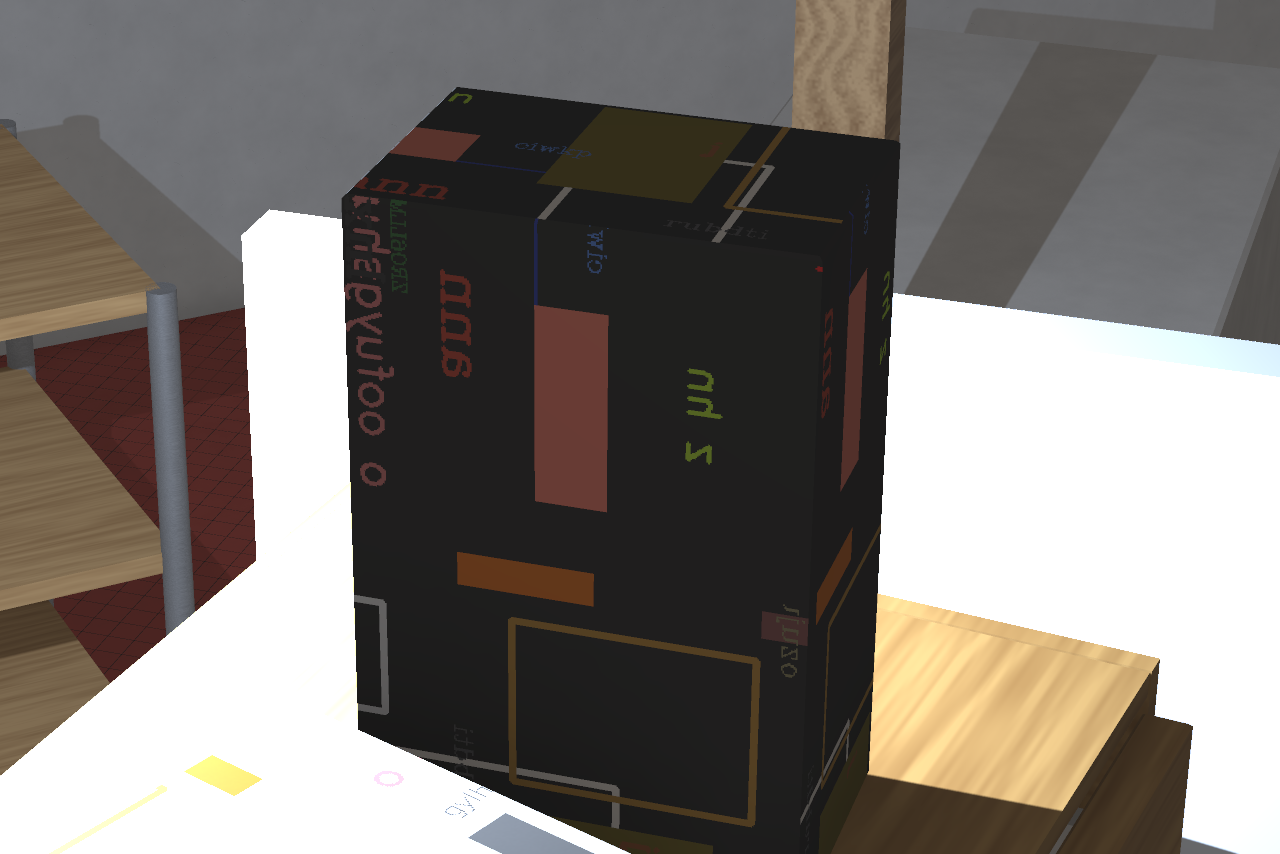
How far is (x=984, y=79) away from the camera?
264.1 cm

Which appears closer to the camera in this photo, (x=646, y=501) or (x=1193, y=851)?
(x=646, y=501)

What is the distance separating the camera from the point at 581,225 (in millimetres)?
600

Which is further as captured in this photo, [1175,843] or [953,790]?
[1175,843]

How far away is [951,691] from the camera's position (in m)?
0.74

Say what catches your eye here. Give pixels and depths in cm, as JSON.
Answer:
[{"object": "box", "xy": [623, 463], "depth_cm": 61.9}]

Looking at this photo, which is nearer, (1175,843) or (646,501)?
(646,501)

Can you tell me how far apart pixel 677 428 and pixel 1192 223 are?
1.81m

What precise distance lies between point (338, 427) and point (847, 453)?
1.075 ft

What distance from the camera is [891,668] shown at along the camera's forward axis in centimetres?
74.7

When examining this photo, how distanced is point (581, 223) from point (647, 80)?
322.7cm

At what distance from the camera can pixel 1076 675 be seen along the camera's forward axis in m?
0.74

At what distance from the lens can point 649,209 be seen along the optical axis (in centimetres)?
60.7

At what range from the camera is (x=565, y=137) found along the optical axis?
0.64 m

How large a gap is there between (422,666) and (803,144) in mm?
129

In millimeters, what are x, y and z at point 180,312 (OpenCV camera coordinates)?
(-513, -128, 3636)

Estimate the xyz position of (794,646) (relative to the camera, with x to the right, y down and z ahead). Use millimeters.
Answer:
(30, 42, 625)

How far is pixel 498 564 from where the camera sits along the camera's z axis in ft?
2.09
